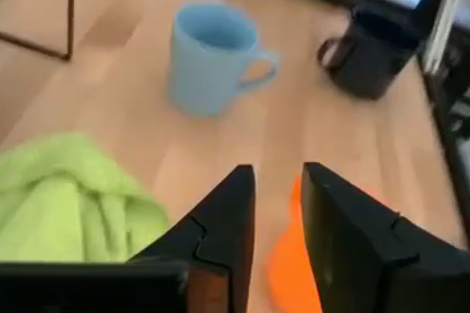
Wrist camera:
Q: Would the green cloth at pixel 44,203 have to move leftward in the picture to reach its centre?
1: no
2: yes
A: 1
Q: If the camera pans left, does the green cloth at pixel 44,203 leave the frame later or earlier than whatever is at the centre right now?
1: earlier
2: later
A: 2
